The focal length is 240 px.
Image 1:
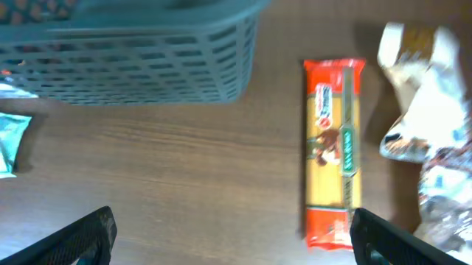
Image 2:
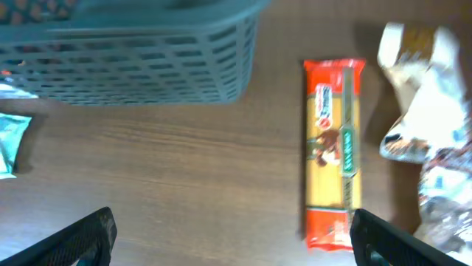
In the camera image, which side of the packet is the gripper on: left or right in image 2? left
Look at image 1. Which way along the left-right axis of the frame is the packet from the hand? right
